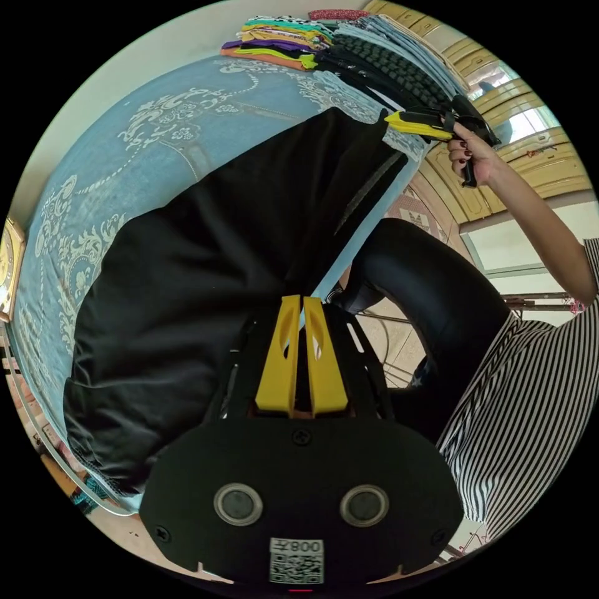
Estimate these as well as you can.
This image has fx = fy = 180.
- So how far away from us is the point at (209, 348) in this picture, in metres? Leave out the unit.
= 0.165
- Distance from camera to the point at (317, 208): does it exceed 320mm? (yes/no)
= No.
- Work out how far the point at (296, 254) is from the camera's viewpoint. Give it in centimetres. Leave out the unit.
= 18.1
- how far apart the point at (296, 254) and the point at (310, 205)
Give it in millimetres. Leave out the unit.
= 65
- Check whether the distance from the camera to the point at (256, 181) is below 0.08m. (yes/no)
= No.
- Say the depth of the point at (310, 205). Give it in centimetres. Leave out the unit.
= 18.7
